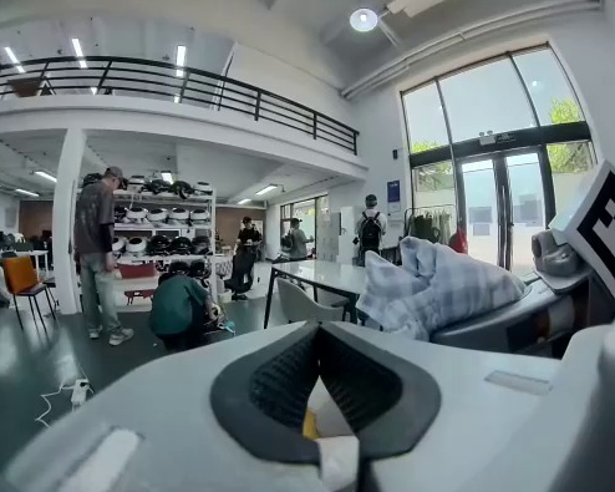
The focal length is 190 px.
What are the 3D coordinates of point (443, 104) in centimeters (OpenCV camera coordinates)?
(275.1, -283.6, 264.2)

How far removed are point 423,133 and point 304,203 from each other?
4.25 m

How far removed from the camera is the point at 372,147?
12.831 feet

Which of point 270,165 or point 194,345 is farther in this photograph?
point 270,165

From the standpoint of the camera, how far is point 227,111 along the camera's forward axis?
2463mm

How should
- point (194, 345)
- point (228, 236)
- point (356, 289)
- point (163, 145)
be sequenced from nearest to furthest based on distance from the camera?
point (356, 289) → point (194, 345) → point (163, 145) → point (228, 236)

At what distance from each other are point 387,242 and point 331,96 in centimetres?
375.4

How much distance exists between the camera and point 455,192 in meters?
2.80

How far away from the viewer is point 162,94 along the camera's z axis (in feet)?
6.05

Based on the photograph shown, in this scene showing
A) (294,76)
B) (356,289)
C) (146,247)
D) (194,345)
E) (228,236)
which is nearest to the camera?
(356,289)

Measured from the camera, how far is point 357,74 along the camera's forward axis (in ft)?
11.83

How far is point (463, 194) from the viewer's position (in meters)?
2.74

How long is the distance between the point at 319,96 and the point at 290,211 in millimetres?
3796

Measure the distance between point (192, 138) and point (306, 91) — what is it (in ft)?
9.14

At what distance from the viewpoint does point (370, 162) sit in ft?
13.15

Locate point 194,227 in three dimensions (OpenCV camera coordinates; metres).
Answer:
(-1.551, -0.239, 2.371)

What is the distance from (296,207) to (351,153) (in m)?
3.08

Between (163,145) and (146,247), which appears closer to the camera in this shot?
(146,247)

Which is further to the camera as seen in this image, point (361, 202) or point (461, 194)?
point (361, 202)

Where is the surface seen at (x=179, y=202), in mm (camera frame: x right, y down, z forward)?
(-1896, -617, 2446)

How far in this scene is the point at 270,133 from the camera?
8.705 ft

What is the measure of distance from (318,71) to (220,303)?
16.714 ft

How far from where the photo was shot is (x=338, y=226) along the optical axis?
4.42 m
